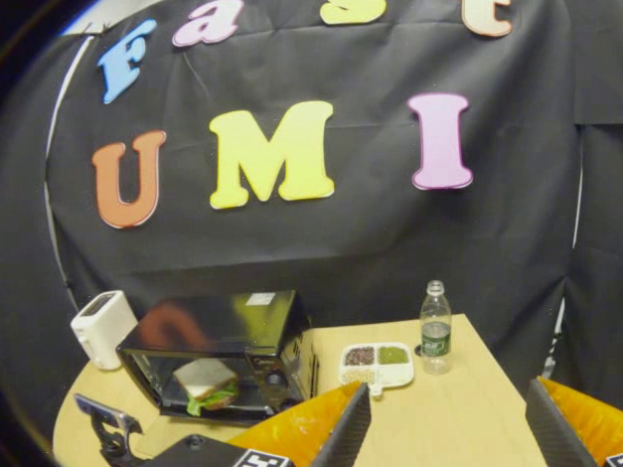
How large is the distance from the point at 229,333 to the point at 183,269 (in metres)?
0.540

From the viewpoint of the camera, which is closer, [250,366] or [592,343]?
[250,366]

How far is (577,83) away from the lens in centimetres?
62.3

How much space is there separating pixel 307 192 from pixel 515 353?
2.923 feet

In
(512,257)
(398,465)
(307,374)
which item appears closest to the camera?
(398,465)

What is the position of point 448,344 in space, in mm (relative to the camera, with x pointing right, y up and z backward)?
(247, -239, -530)

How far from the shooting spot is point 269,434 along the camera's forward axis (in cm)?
9.7

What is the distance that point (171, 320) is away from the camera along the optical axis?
57.4cm

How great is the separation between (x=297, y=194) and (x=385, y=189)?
0.236 metres

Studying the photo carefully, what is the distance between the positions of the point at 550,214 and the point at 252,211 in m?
0.857

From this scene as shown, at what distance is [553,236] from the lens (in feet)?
2.441

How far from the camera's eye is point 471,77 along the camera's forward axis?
2.343 ft

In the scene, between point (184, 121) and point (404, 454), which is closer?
point (404, 454)

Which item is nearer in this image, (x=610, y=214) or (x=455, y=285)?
(x=610, y=214)

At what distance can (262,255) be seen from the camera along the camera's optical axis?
3.001ft

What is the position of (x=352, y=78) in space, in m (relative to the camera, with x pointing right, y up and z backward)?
(0.070, 0.481, -0.795)

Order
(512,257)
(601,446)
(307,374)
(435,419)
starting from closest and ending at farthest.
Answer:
1. (601,446)
2. (435,419)
3. (307,374)
4. (512,257)

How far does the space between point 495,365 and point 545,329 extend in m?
0.500

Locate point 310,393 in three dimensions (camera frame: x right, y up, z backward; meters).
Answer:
(-0.025, -0.319, -0.517)

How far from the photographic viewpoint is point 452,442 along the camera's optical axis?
1.184ft

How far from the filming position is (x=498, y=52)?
67.7cm

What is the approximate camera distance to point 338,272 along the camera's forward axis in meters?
0.887

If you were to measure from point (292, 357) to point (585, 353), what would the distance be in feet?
2.738
